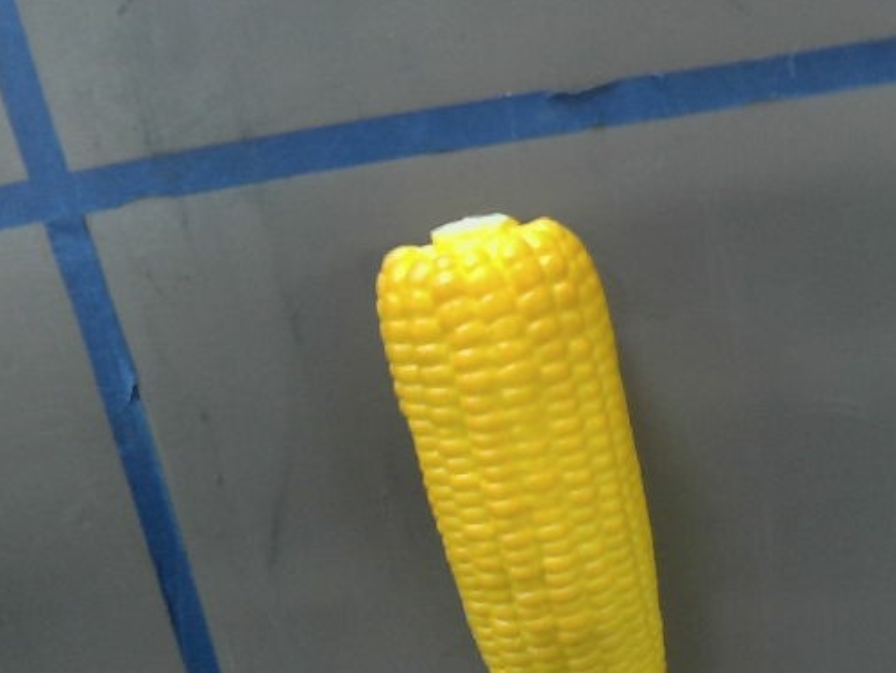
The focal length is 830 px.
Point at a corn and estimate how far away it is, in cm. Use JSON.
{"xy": [498, 335], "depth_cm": 16.1}
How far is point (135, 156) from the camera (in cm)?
19.7
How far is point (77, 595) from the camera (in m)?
0.23
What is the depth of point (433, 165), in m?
0.20
